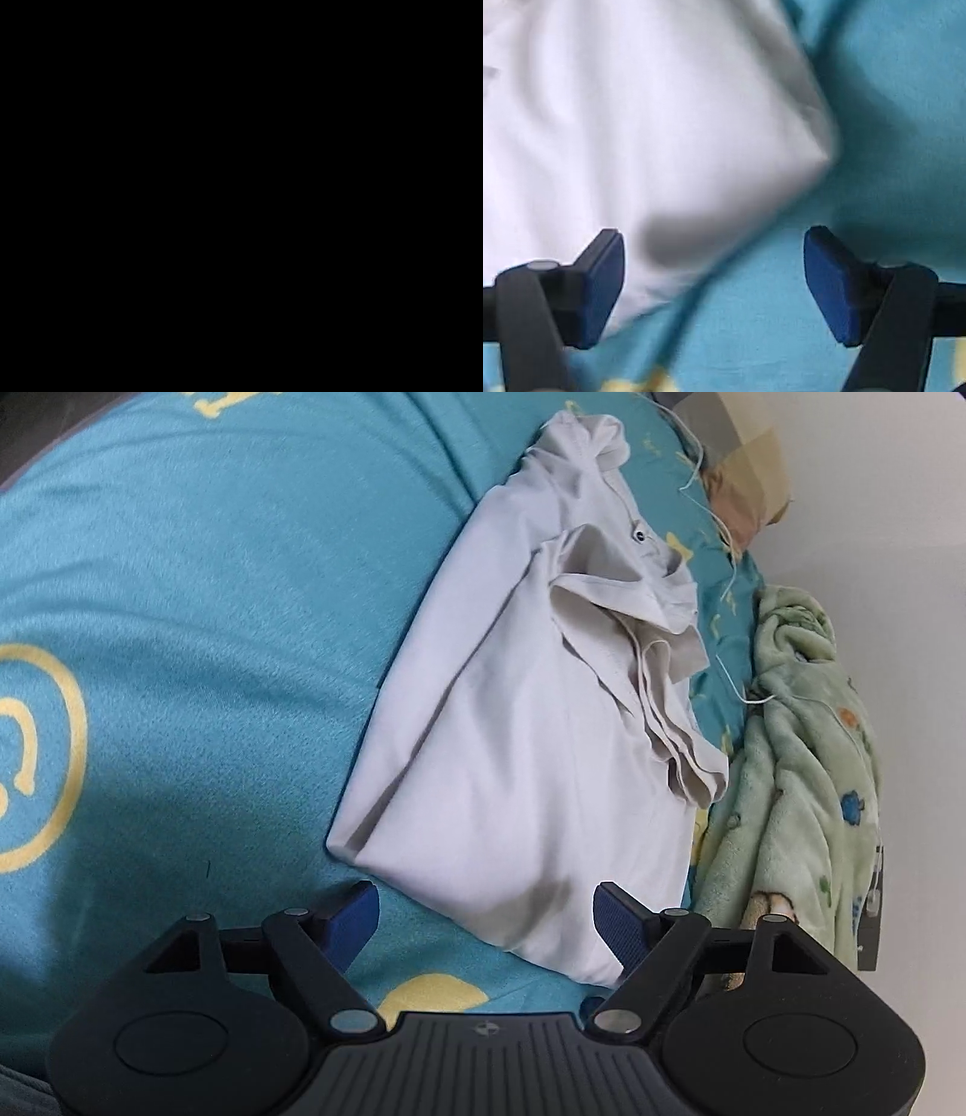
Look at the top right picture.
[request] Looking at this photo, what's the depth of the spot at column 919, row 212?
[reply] 14.6 cm.
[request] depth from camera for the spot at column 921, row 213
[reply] 14.6 cm.
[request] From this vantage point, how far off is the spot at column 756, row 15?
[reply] 15.3 cm.
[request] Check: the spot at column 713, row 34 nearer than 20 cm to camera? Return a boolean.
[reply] True
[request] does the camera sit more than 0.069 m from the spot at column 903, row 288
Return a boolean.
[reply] True
